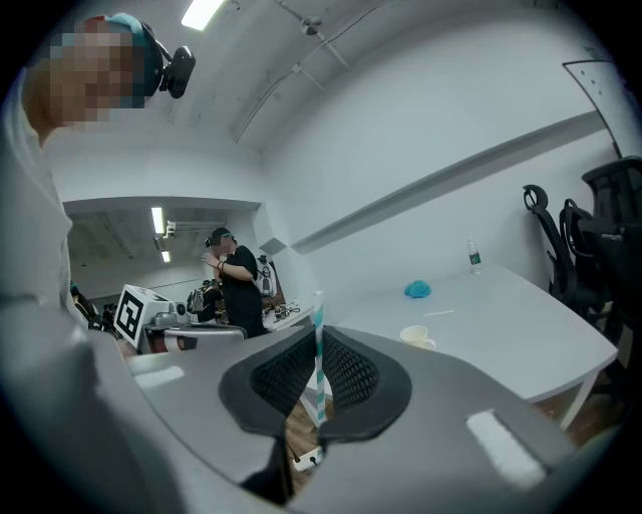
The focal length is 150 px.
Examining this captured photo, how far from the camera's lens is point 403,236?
46.88 inches

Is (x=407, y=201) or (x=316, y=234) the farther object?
(x=316, y=234)

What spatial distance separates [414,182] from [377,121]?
64.7 centimetres

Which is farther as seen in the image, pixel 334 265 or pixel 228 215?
pixel 228 215

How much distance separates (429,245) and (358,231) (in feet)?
2.117

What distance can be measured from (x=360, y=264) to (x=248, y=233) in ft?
6.902

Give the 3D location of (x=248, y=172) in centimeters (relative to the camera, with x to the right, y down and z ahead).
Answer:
(-97.2, -107.4, 175.5)

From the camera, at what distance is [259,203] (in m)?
1.807

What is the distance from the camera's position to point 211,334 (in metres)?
0.154

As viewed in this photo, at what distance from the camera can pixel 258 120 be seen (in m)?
1.490

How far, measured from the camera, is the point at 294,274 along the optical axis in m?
1.809

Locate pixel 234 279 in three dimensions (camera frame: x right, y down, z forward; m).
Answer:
(-0.787, 0.236, 1.246)

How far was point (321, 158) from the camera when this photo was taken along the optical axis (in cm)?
141.0

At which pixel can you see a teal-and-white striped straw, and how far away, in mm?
(318,336), 103 mm

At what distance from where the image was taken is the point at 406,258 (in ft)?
3.915

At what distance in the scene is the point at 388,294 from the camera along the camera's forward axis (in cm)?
108.0

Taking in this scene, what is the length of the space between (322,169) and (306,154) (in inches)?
12.75

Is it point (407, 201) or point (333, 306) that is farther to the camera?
point (333, 306)

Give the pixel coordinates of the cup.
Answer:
(413,336)
